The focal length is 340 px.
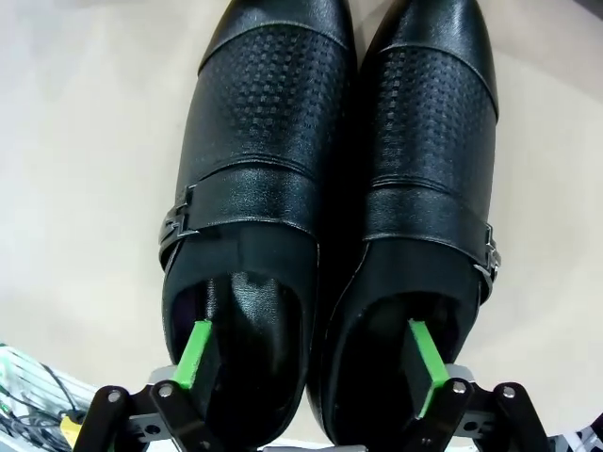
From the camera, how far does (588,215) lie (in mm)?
192

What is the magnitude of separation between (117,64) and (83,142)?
0.06 metres

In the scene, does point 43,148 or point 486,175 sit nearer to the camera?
point 486,175

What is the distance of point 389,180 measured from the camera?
0.13 meters

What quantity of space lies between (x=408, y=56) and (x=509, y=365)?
24.4 cm

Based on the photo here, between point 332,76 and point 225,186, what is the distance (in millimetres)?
65

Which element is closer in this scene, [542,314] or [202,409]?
[202,409]

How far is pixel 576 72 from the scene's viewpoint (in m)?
0.17

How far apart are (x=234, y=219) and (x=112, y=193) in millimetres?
134

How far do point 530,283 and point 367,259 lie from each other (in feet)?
0.55

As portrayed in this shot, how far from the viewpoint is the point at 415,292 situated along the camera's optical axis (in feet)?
0.40

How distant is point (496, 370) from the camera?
0.755 feet

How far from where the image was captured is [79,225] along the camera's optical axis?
0.21 meters

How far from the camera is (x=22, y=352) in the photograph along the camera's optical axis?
25.3 centimetres

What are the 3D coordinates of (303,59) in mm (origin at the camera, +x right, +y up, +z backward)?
(1, 73, -130)

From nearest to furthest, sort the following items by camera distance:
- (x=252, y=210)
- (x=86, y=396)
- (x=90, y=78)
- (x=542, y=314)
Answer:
(x=252, y=210)
(x=90, y=78)
(x=542, y=314)
(x=86, y=396)

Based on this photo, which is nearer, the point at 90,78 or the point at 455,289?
the point at 455,289

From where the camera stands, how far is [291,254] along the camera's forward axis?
12.3cm

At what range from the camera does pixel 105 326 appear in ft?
0.76

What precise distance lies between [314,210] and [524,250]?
168 mm

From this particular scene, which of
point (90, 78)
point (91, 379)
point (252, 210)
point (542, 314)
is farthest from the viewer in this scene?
point (91, 379)

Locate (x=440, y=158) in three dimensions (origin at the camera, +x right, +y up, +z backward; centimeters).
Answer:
(5.6, 3.0, -12.8)

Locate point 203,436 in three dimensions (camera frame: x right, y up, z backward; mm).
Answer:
(-27, -56, -79)
